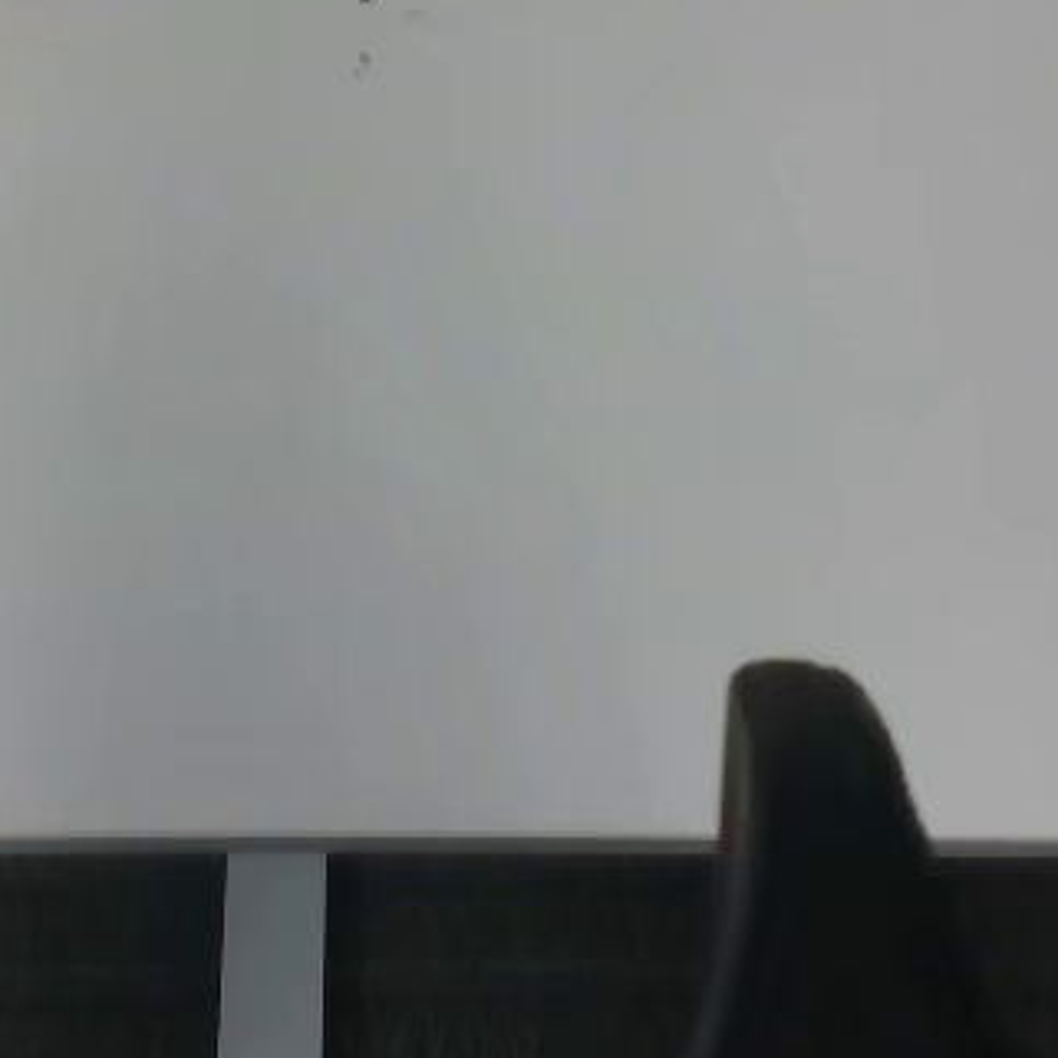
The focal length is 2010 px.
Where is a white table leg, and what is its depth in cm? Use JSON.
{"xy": [271, 1010], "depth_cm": 127.0}
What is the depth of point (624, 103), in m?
0.564
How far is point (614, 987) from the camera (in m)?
1.285
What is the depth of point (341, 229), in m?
0.551
